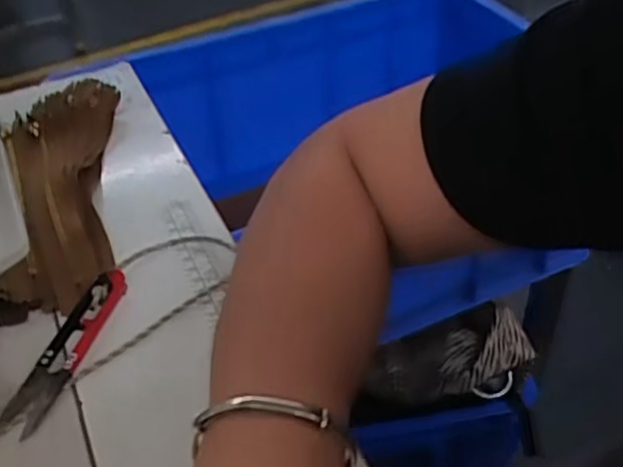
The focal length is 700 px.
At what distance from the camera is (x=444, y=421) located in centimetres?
80.0

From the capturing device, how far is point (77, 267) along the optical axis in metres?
0.400

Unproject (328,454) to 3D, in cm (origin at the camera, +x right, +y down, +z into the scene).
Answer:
(0.6, 8.0, 25.6)

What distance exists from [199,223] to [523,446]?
581 mm

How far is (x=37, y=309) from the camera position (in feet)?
1.283

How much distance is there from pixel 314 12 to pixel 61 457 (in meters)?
0.660

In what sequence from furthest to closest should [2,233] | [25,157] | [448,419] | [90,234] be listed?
1. [448,419]
2. [25,157]
3. [90,234]
4. [2,233]

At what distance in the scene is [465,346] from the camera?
2.690ft

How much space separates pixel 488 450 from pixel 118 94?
592 mm

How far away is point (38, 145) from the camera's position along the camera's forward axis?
49.2cm

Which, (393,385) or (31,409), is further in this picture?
(393,385)

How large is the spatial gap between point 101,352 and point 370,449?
0.501m

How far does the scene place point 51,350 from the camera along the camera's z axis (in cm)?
36.8

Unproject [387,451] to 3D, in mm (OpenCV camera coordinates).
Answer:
(87, 247, 799)

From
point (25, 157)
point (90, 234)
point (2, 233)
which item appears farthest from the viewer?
point (25, 157)

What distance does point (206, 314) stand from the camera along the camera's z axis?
38.5 cm

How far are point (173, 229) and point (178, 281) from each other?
1.71 inches

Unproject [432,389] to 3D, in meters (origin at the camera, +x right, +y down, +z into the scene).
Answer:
(0.139, 0.179, 0.806)

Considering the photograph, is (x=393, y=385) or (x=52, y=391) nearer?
(x=52, y=391)

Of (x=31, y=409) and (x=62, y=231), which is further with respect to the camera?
(x=62, y=231)

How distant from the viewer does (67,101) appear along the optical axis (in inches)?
19.76

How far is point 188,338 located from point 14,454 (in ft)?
0.326

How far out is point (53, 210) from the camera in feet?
1.426
